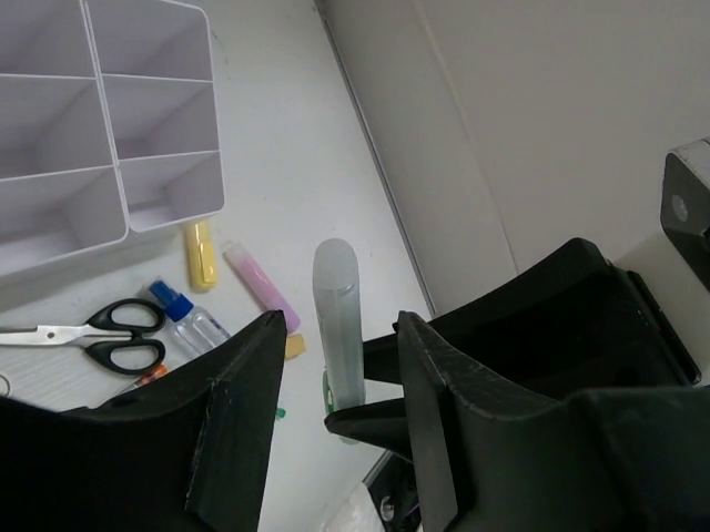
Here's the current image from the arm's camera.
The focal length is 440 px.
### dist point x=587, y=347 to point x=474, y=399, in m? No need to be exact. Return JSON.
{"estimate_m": 0.12}

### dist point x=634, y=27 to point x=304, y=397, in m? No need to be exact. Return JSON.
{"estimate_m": 0.66}

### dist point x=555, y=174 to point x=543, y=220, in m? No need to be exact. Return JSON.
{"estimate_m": 0.08}

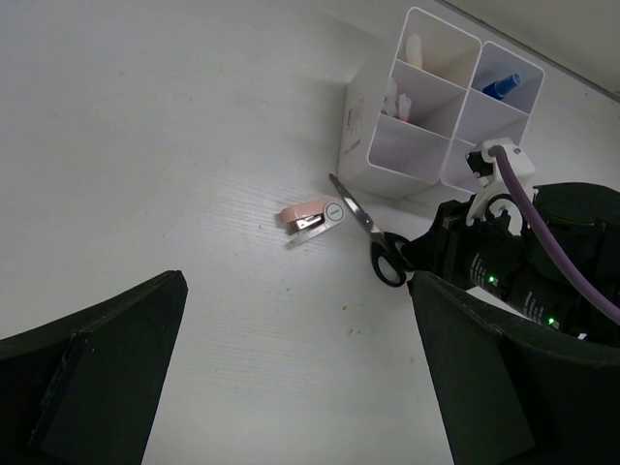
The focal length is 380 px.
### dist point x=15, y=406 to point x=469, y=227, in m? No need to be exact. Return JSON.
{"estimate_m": 0.35}

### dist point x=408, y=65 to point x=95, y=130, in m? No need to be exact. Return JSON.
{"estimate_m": 0.31}

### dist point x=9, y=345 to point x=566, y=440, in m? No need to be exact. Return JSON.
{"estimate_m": 0.11}

